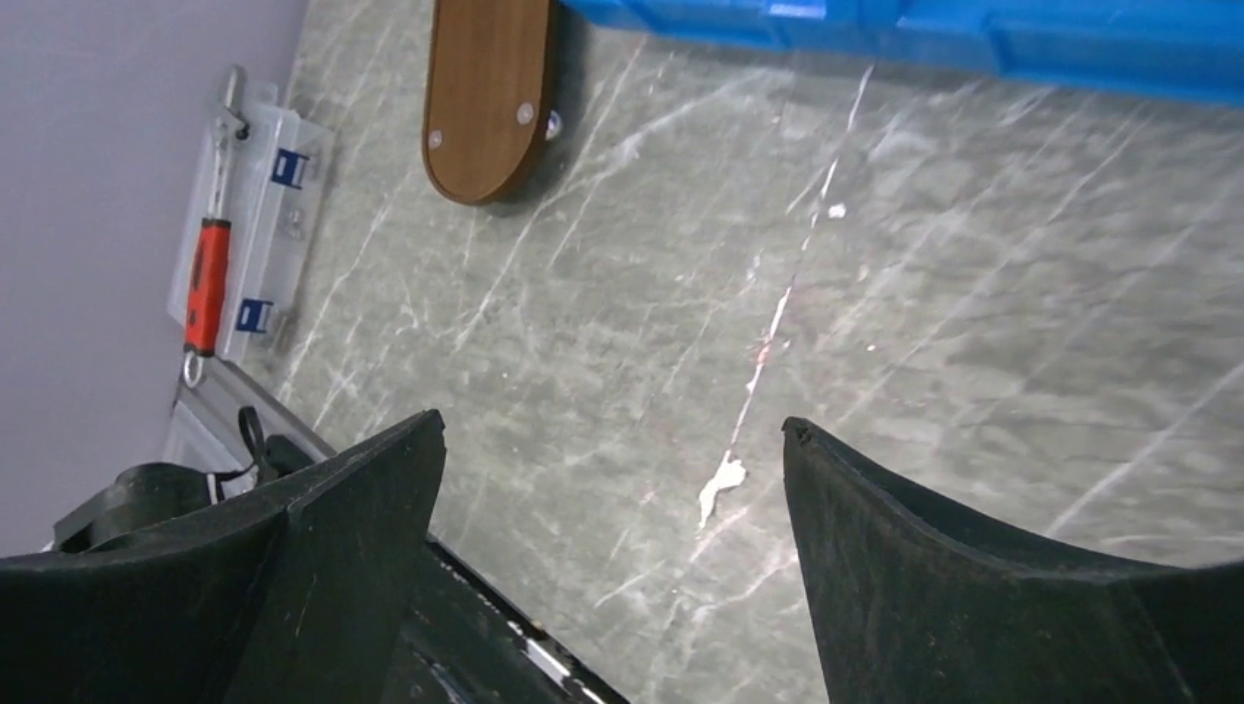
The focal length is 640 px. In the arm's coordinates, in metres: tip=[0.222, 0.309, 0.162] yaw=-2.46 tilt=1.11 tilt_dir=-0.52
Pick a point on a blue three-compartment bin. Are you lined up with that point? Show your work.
Blue three-compartment bin: at (1155, 47)
Going straight down, the gripper lands at: (832, 427)
Gap right in the image ≈ 0.113 m
Gap up in the image ≈ 0.106 m
Image right, in the arm's axes = (cos(yaw), sin(yaw)) = (cos(-2.46), sin(-2.46)) = (-0.777, -0.630)
Image up, in the arm's axes = (-sin(yaw), cos(yaw)) = (0.630, -0.777)
Move = gap right × image right + gap up × image up = 0.113 × (-0.777, -0.630) + 0.106 × (0.630, -0.777) = (-0.021, -0.154) m
New position = tip + move = (0.222, 0.309) + (-0.021, -0.154) = (0.201, 0.155) m
Distance to move = √((-0.021)² + (-0.154)²) = 0.155 m
Lined up (within 0.02 m)? 0.155 ≥ 0.02, so no
